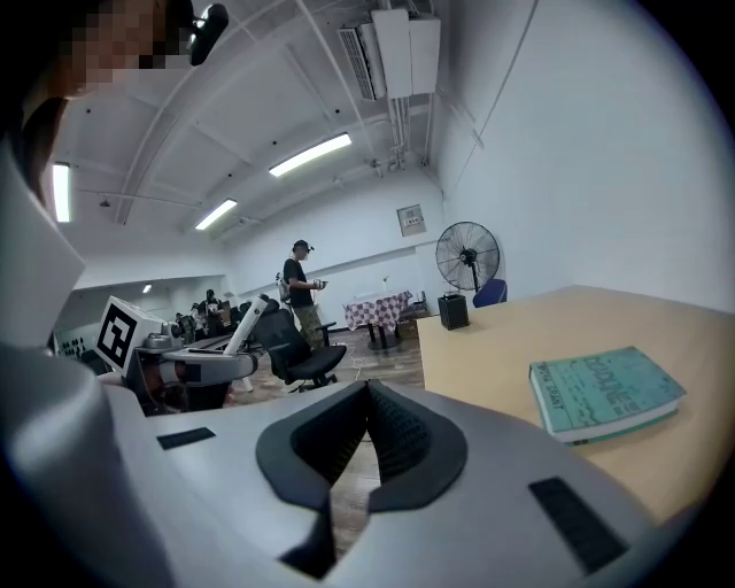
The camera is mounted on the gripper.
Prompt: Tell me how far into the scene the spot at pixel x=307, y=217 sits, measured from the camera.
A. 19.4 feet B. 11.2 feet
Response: B. 11.2 feet

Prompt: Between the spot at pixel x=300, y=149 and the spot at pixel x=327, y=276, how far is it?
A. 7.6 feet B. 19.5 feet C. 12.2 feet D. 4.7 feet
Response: A. 7.6 feet

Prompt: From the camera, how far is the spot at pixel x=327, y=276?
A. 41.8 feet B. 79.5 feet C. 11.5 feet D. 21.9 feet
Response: C. 11.5 feet

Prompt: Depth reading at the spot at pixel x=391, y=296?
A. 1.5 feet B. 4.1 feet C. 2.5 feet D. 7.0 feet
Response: D. 7.0 feet

